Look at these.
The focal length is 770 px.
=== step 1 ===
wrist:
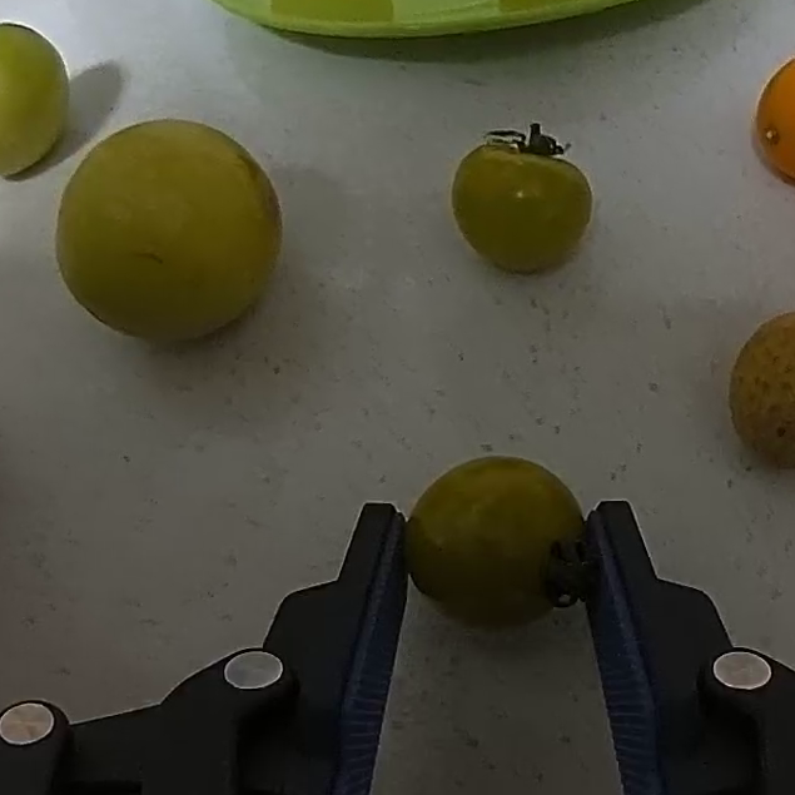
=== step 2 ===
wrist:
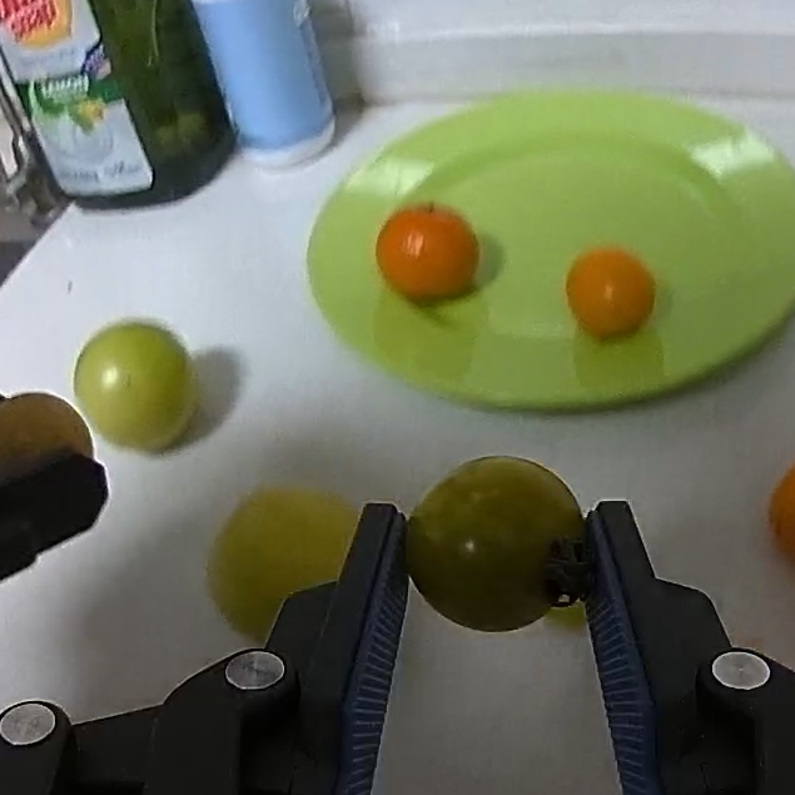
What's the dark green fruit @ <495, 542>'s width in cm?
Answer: 2.6 cm
